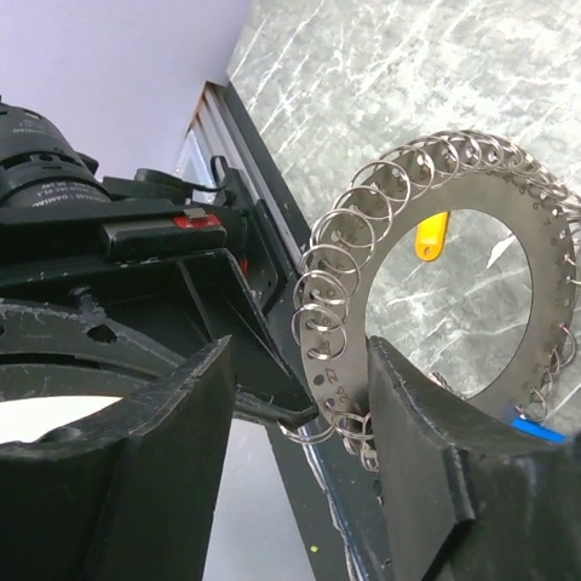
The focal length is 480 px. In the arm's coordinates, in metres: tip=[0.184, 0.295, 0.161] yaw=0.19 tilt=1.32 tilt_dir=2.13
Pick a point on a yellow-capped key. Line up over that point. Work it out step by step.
Yellow-capped key: pixel (432, 230)
Spot straight below the gripper: (554, 369)
Offset right in the picture ≈ -0.067 m
Offset up in the picture ≈ 0.092 m
Picture right, in the arm's axes = (cos(yaw), sin(yaw)) = (cos(0.19), sin(0.19)) = (0.982, 0.189)
Picture up, in the arm's axes = (-sin(yaw), cos(yaw)) = (-0.189, 0.982)
Move = offset right × picture right + offset up × picture up = -0.067 × (0.982, 0.189) + 0.092 × (-0.189, 0.982) = (-0.083, 0.078) m
Target = tip + move = (0.184, 0.295) + (-0.083, 0.078) = (0.101, 0.373) m
Length of the move = √((-0.083)² + 0.078²) = 0.114 m
Already lined up (within 0.02 m)? 0.114 ≥ 0.02, so no
